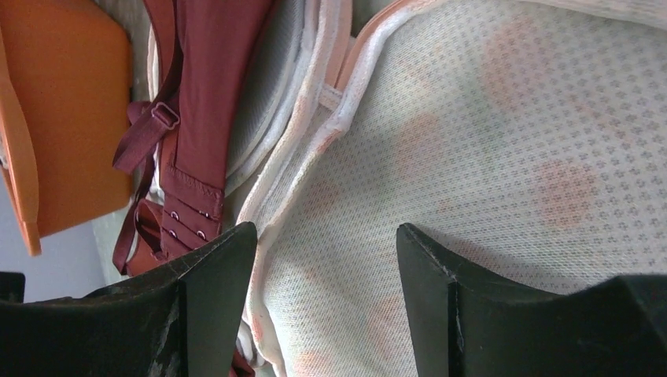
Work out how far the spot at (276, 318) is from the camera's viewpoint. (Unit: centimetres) 18.3 centimeters
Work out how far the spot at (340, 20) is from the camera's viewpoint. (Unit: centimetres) 13.6 centimeters
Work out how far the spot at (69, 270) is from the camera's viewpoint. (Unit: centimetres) 64.3 centimeters
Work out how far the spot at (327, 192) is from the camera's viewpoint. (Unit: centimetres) 16.6 centimeters
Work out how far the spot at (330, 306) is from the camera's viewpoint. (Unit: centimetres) 17.3 centimeters
